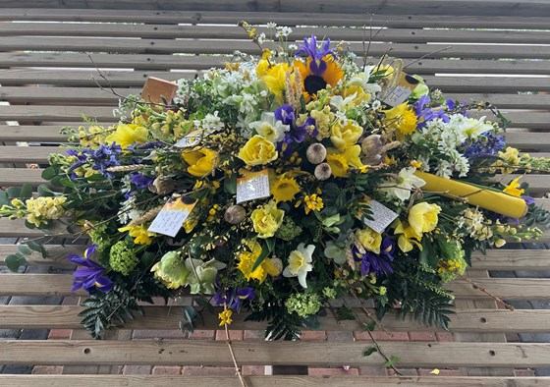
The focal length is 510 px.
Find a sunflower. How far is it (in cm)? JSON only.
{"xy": [318, 75], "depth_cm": 103.5}
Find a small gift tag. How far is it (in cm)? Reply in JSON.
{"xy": [172, 216], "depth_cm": 94.3}
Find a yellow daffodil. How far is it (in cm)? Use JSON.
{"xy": [128, 135], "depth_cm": 106.4}
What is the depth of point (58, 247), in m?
1.154
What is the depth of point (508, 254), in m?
1.199
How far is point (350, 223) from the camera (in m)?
0.973
